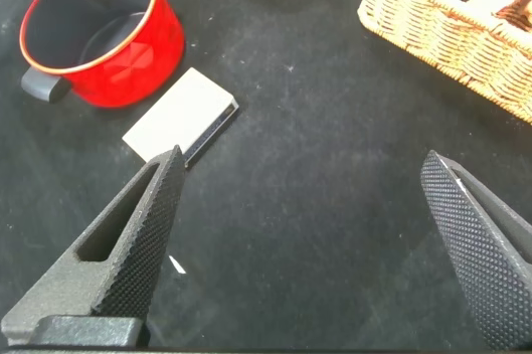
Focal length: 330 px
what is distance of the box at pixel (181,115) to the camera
30 centimetres
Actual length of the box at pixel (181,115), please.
10 centimetres
